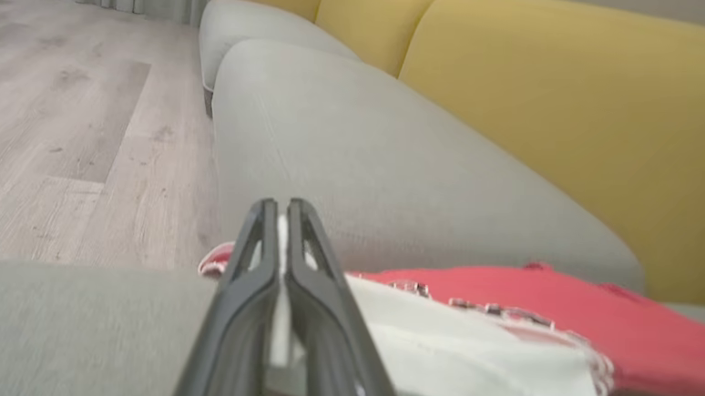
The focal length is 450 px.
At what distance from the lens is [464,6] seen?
133.0cm

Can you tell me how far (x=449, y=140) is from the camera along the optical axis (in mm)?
856

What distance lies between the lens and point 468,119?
1.195 meters

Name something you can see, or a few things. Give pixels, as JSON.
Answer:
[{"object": "white sleeve", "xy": [479, 377]}]

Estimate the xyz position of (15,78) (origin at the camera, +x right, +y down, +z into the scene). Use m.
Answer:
(-1.151, -0.409, 1.334)

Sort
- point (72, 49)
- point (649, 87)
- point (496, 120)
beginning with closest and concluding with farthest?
point (649, 87), point (496, 120), point (72, 49)

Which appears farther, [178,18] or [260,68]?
[178,18]

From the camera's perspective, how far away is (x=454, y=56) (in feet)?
4.299

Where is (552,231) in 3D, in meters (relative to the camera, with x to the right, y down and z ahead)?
(0.266, 0.044, 0.651)

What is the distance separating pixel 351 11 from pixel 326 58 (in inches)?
35.79

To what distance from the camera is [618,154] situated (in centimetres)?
82.8

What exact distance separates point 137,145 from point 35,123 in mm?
290

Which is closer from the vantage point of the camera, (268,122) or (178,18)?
(268,122)

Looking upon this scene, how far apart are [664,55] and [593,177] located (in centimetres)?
22.5

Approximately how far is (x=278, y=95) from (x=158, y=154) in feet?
1.813

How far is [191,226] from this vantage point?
0.969 m

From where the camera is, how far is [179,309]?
0.865 ft

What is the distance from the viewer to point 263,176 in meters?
0.619
